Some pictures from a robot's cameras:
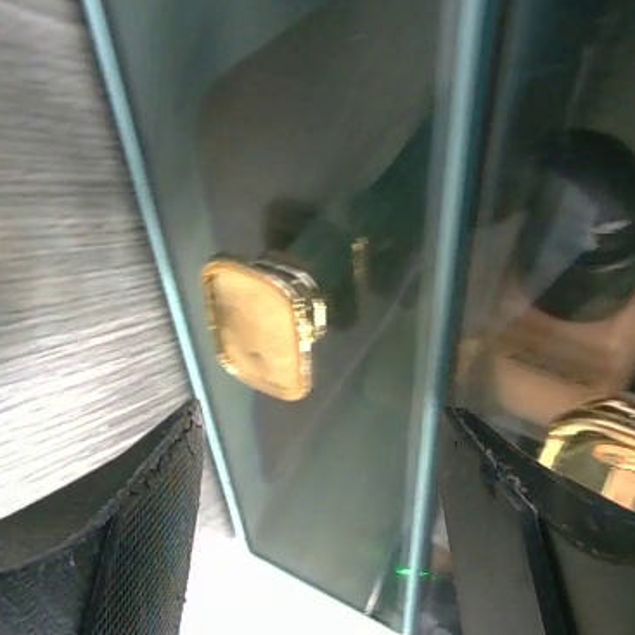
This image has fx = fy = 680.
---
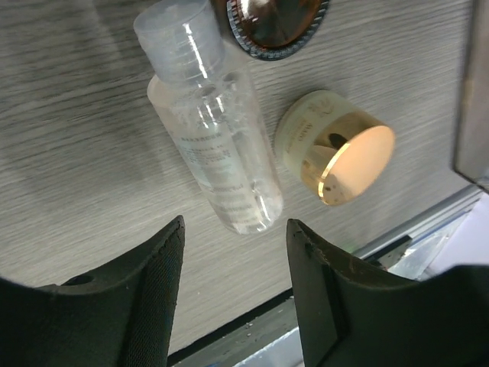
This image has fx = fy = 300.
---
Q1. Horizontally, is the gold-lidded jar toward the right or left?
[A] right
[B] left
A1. A

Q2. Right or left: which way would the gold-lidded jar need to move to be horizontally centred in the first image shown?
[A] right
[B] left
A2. B

